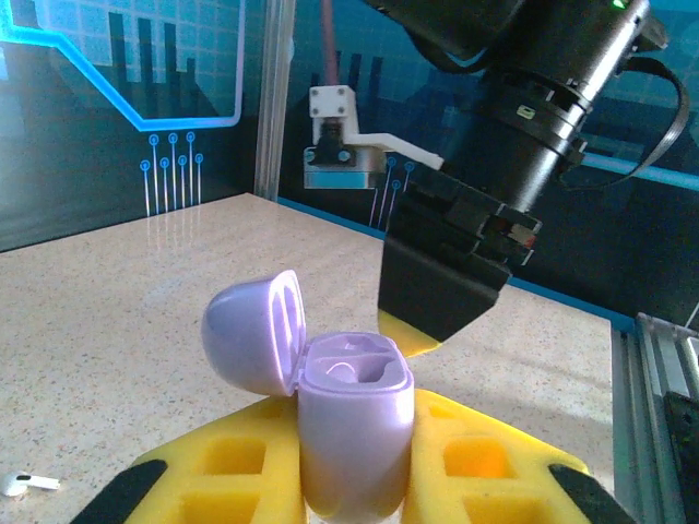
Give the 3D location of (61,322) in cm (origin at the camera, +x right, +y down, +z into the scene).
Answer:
(-29.3, 6.2, 42.8)

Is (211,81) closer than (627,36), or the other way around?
(627,36)

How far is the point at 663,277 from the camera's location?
0.621 meters

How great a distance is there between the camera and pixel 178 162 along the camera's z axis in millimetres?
729

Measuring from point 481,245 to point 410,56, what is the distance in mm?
620

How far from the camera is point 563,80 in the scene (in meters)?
0.187

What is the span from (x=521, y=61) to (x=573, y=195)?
20.90 inches

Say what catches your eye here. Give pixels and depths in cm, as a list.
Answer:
- charging case (355, 438): 6.5 cm

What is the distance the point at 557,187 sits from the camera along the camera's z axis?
65.8 centimetres

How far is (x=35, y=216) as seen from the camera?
1.834ft

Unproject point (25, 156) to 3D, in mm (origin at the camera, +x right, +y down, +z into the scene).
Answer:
(-406, -131, 528)

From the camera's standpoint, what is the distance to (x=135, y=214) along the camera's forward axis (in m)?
0.689

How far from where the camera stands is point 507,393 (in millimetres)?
434

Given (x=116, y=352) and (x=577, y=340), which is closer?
(x=116, y=352)

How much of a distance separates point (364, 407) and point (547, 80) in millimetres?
183

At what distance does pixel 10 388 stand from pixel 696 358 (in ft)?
2.484

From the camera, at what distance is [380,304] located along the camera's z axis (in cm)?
20.9

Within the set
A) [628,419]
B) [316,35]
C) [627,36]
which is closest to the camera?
[627,36]
